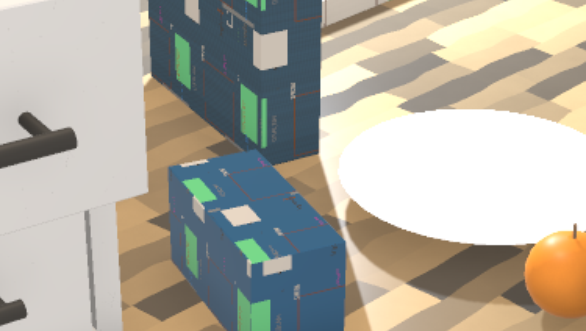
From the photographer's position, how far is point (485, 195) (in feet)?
3.83

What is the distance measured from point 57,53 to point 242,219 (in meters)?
0.24

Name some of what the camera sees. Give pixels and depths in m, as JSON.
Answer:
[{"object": "box", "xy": [257, 255], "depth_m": 0.955}, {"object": "plate", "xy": [478, 175], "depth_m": 1.196}]

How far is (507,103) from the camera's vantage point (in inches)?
51.92

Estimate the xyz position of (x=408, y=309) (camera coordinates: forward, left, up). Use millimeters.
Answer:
(1037, -76, -95)

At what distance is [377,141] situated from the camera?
121.4 centimetres

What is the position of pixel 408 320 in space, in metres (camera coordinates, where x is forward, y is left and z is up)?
(1.026, -0.075, -0.101)

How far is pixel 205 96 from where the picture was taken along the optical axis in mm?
1270

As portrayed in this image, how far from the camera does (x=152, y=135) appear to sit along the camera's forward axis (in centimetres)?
126.1

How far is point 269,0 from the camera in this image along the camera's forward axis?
1151 mm

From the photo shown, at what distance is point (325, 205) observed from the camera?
1.16 meters

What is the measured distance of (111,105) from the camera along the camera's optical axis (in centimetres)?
81.0
